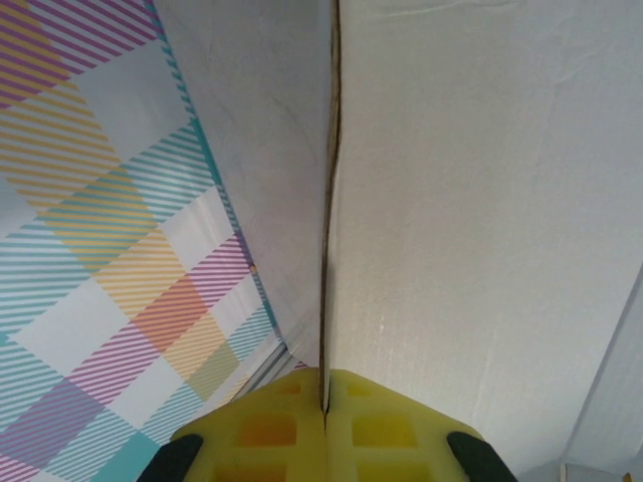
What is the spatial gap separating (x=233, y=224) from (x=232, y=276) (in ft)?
0.294

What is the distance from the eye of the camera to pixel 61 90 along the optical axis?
0.325 metres

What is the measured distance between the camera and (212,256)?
54.2cm

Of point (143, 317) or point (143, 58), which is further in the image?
point (143, 317)

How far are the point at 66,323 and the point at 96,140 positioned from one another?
197 mm

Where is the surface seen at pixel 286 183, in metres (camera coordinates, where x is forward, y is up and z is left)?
(0.373, 0.056, 0.028)

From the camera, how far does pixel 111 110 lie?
0.362 meters

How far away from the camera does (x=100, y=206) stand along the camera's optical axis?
39.2 cm

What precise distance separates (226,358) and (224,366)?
14 millimetres

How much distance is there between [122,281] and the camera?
445 millimetres

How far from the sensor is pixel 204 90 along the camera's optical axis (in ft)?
1.176

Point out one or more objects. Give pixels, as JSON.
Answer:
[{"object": "box panel", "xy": [482, 201]}]

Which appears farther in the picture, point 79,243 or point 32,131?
point 79,243

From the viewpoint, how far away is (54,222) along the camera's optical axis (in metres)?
0.363

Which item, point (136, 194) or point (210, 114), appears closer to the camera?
point (210, 114)

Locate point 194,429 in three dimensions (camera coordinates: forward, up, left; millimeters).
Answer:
(67, -32, 21)

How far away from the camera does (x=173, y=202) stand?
45.6 cm

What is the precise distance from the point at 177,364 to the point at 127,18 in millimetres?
440
